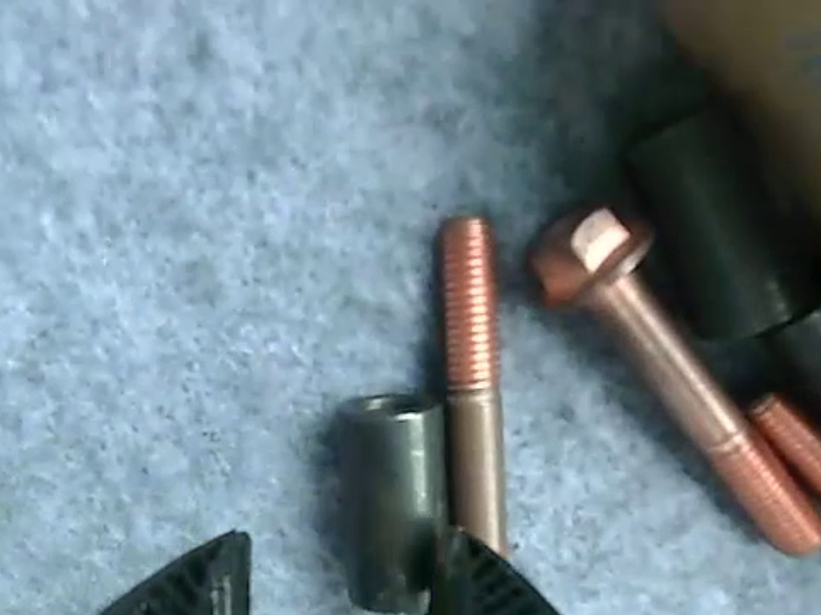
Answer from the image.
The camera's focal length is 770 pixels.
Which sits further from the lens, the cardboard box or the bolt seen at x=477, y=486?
the bolt

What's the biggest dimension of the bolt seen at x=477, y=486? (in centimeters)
5.4cm

